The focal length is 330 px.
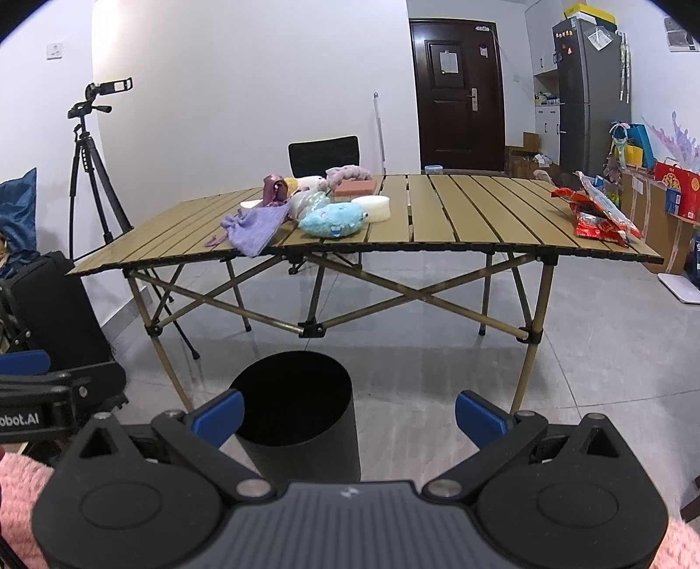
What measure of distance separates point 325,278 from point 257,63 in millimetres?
1532

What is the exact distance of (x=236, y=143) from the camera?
6.152ft

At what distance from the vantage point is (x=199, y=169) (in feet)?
6.53

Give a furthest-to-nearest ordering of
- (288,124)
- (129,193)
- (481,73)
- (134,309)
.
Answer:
(481,73)
(129,193)
(288,124)
(134,309)

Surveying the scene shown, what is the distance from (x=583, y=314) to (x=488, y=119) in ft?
11.55

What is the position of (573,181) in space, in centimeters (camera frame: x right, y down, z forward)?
(197.9, -119.6, 221.6)

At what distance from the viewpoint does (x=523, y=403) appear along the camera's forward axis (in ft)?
2.42

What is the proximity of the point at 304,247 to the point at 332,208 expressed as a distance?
0.215ft

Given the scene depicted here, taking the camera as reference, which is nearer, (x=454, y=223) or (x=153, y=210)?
(x=454, y=223)

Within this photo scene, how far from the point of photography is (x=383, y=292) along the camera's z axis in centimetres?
127.6

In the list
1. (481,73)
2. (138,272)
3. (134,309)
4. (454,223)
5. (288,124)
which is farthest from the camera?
(481,73)

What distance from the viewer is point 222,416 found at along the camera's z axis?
0.351ft

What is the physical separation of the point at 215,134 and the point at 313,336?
200.6 cm

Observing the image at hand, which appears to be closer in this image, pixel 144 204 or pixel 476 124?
pixel 144 204

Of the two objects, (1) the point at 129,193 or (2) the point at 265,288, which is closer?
(2) the point at 265,288

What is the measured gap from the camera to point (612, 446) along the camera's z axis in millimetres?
60

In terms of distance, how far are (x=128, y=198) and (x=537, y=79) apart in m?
4.80

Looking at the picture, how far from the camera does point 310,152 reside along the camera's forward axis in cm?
147.0

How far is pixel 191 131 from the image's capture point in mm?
1829

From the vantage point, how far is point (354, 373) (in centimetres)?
91.6

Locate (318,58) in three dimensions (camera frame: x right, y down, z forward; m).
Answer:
(-0.203, -1.575, 1.524)

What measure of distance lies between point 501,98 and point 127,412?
4657mm

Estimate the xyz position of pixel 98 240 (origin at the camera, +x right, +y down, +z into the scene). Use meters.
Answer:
(-1.088, -0.324, 1.055)
